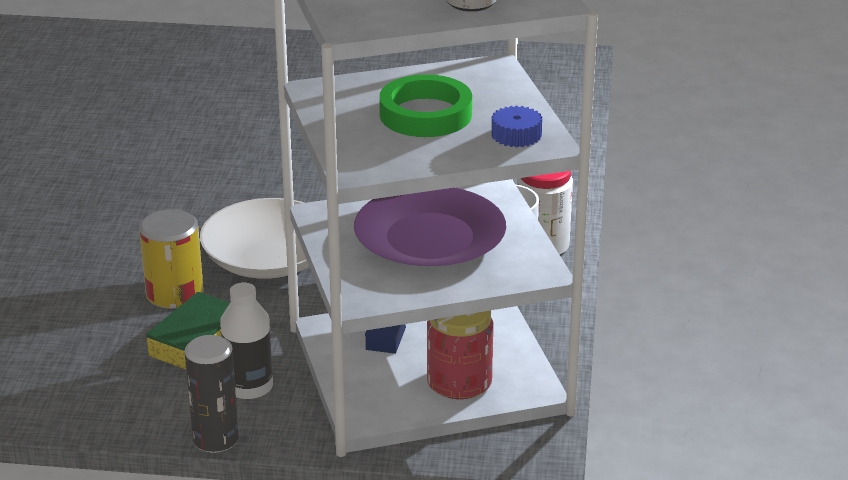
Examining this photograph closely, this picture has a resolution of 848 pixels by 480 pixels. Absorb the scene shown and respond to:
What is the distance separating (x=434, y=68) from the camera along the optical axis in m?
2.072

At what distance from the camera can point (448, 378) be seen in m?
2.061

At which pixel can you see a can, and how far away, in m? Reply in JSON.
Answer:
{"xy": [212, 393], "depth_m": 1.976}

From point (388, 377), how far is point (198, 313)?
0.862 ft

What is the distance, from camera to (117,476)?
10.222 ft

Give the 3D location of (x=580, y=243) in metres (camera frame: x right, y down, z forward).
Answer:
(0.173, 0.004, 1.953)

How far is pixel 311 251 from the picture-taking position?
204.6 centimetres

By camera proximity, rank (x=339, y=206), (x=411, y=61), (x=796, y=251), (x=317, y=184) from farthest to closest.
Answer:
(x=796, y=251) > (x=411, y=61) > (x=317, y=184) > (x=339, y=206)

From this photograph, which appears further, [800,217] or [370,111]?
[800,217]

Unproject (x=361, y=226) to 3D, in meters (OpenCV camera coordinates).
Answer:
(-0.073, -0.016, 2.060)

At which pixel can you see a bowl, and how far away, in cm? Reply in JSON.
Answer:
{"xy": [251, 239], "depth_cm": 240.3}

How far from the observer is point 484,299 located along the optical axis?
6.447 feet

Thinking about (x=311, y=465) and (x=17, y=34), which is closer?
(x=311, y=465)

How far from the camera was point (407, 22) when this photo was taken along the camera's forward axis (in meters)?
1.792

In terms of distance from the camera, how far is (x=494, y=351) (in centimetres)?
216.3

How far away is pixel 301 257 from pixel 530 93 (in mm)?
488

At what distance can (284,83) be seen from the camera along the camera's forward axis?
203.8 cm

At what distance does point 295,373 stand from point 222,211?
0.335 meters

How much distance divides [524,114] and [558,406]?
1.204 ft
